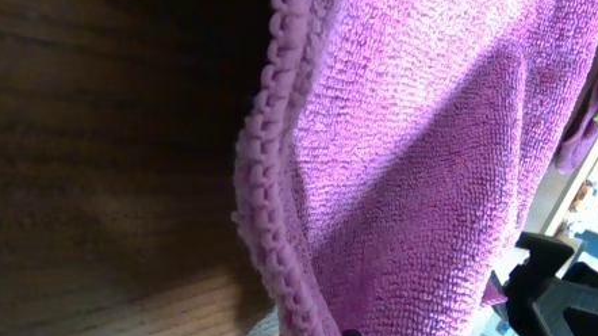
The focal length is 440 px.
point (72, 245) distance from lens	0.065 meters
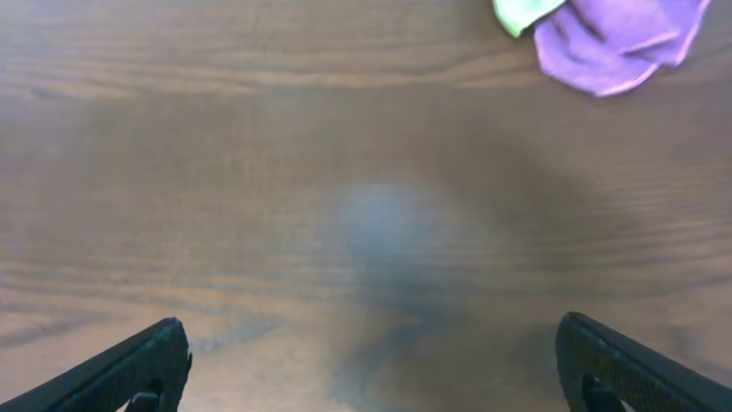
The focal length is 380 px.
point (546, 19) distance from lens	0.300 meters
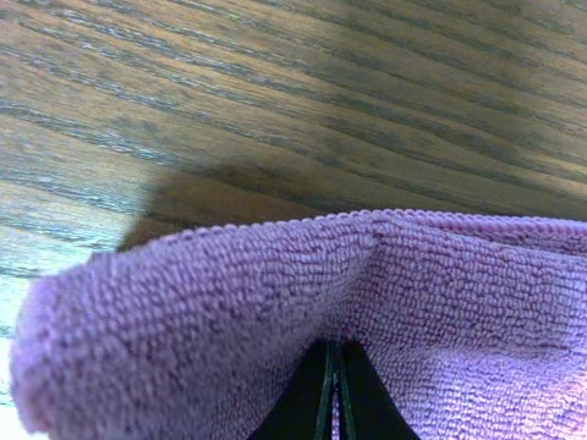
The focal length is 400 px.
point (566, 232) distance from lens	0.096 meters
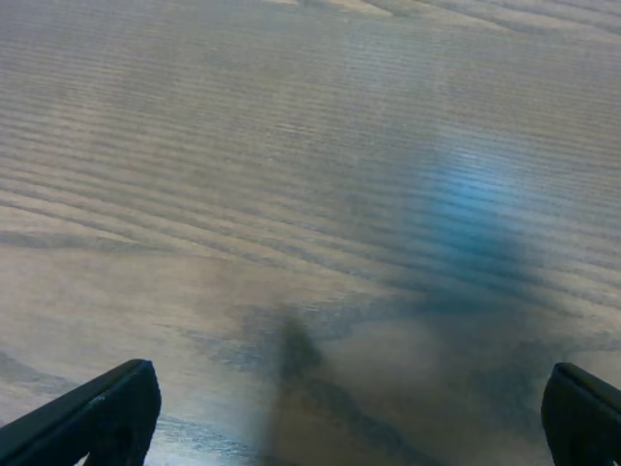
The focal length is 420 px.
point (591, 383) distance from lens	0.075 meters
